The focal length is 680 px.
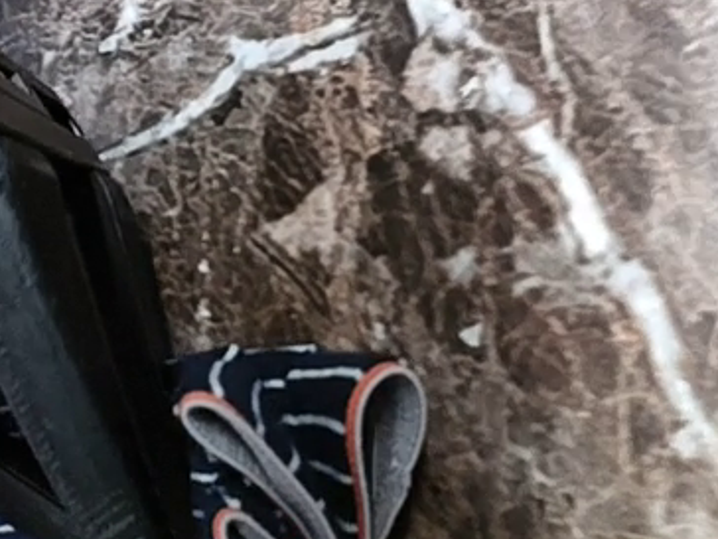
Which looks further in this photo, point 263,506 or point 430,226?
point 430,226

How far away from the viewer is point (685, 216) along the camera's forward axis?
0.310 feet

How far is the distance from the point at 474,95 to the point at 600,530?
0.073m

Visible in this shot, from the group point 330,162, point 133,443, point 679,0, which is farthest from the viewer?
point 330,162

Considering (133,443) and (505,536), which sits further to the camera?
(505,536)

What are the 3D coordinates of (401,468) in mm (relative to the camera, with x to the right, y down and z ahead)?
(6, 29, 97)

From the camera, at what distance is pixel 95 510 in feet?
0.235

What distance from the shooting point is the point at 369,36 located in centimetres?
12.3

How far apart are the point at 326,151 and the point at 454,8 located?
0.116ft

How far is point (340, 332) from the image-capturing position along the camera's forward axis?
0.116m

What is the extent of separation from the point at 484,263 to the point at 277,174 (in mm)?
44

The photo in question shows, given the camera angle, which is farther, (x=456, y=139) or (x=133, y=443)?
(x=456, y=139)

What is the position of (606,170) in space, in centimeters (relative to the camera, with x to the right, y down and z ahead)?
(3.9, -1.5, 10.1)

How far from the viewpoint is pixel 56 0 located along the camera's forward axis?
170mm

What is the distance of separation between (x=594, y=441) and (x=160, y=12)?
5.17 inches

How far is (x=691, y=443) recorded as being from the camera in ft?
0.293

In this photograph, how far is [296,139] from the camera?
0.414ft

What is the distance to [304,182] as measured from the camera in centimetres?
12.4

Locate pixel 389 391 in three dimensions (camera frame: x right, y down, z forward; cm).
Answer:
(0.4, 1.7, 9.4)

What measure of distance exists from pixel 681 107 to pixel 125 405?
9.1cm

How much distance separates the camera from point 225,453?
3.45 inches

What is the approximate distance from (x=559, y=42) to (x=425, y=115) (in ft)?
0.088

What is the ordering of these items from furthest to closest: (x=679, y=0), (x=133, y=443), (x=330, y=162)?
(x=330, y=162), (x=679, y=0), (x=133, y=443)
